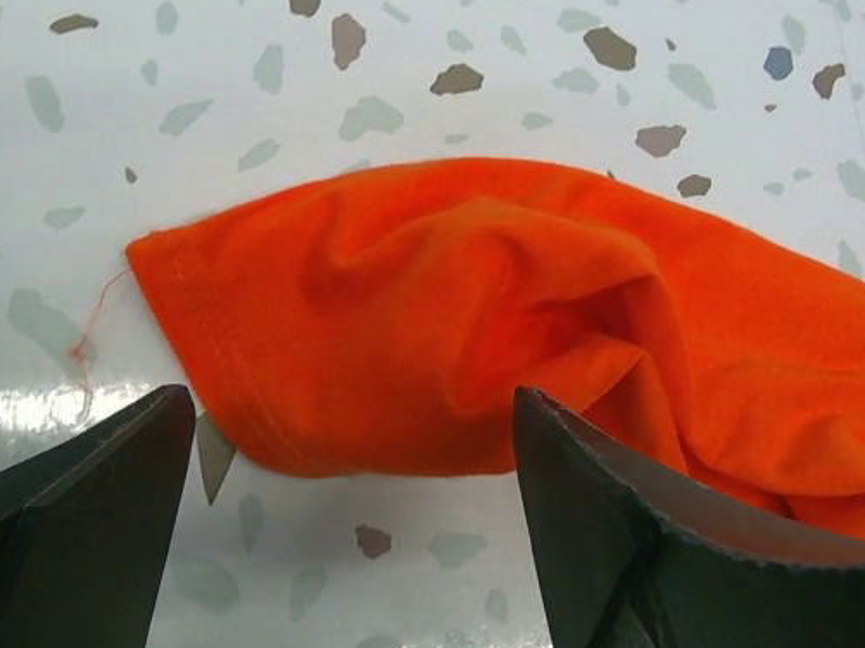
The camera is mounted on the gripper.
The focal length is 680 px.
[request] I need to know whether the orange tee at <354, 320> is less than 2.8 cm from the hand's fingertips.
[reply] No
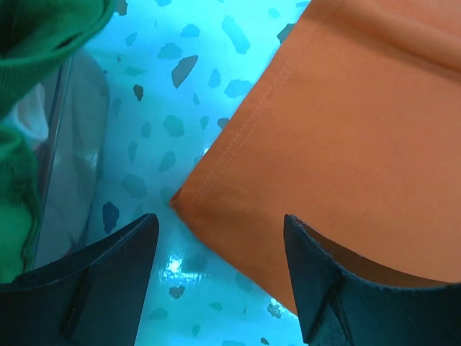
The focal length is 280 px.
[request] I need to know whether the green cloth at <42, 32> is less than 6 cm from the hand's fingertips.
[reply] No
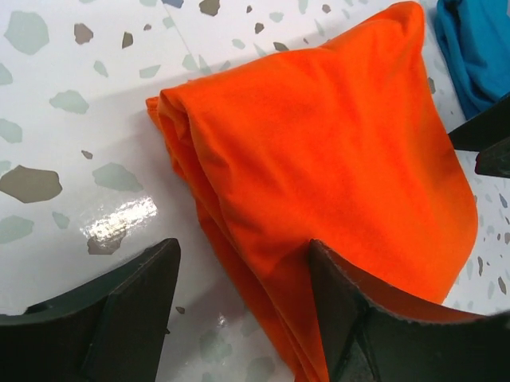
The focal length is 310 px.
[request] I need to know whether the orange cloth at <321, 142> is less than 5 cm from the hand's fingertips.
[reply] No
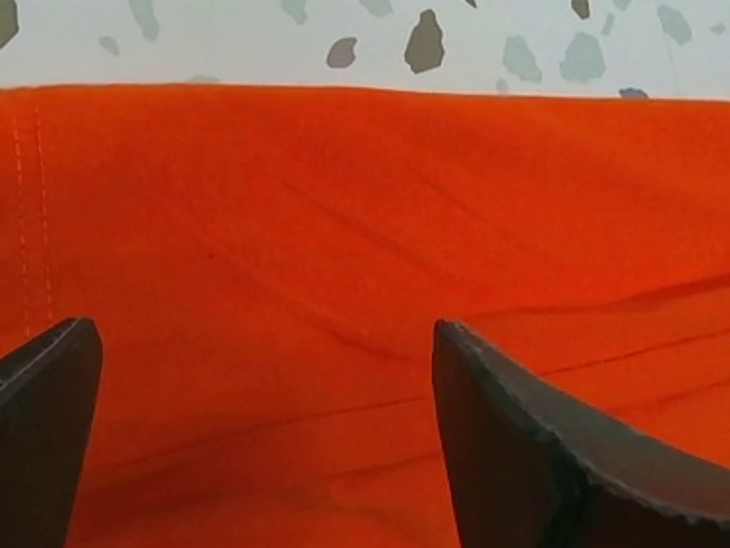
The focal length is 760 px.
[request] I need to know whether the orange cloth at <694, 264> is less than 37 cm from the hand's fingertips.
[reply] Yes
